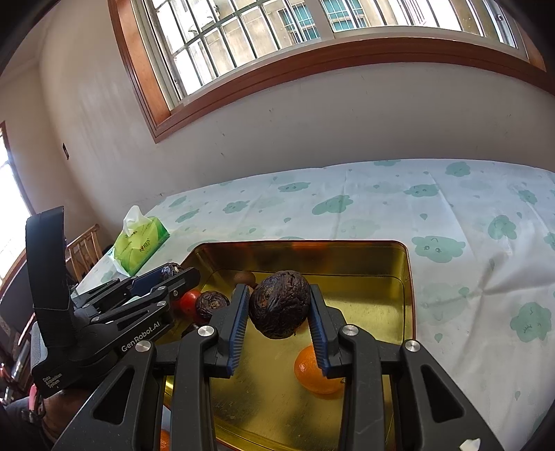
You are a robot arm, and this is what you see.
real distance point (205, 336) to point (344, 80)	0.561 m
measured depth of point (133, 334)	0.095 m
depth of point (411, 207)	0.257 m
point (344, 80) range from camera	0.397 m
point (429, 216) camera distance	0.231 m
